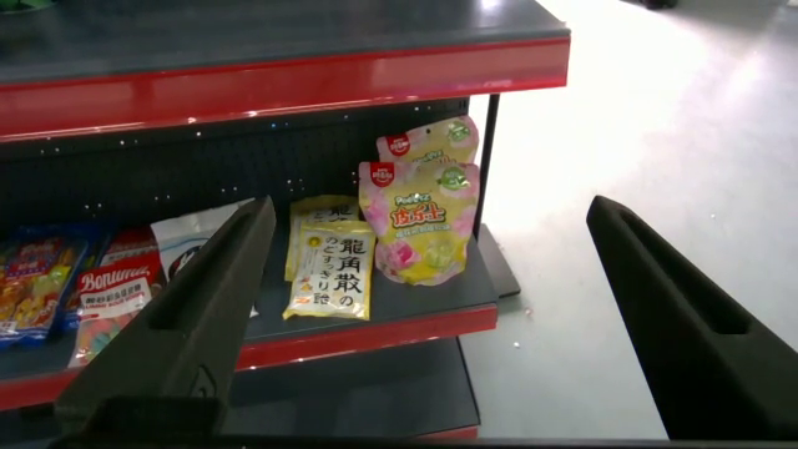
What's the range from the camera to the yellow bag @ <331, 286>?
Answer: ~640 millimetres
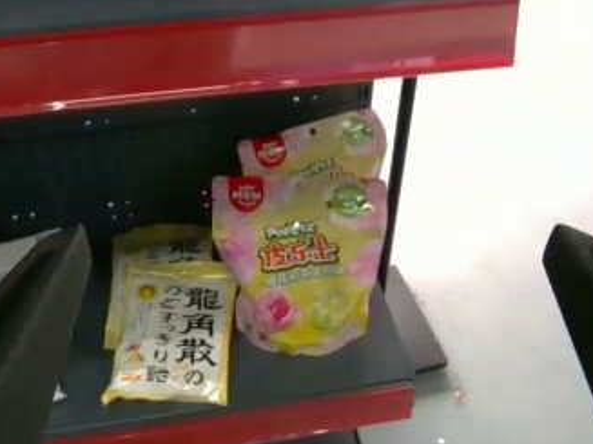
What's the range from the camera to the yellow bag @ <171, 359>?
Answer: ~637 millimetres
